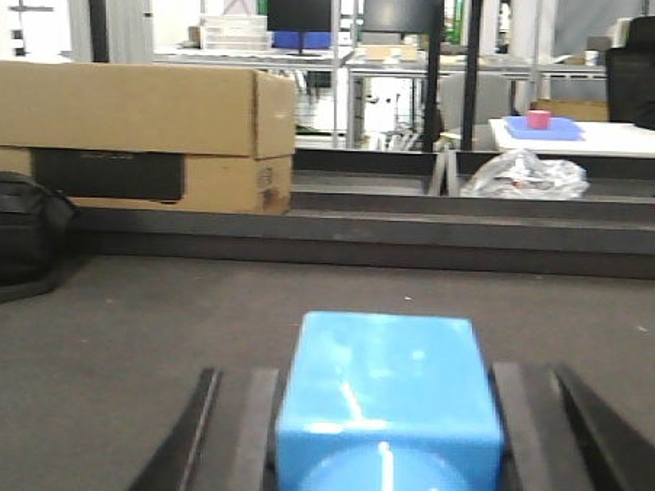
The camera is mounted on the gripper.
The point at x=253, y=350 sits 82 cm from the camera.
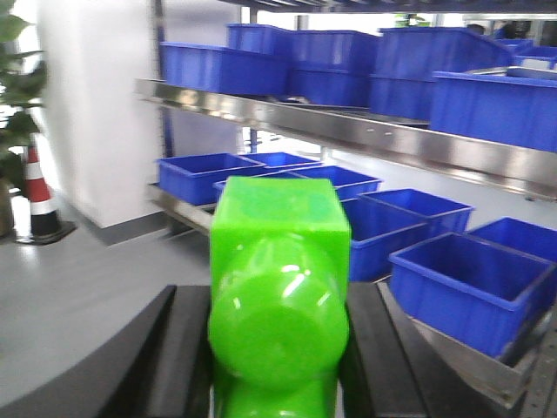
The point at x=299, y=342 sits 9 cm from the camera.
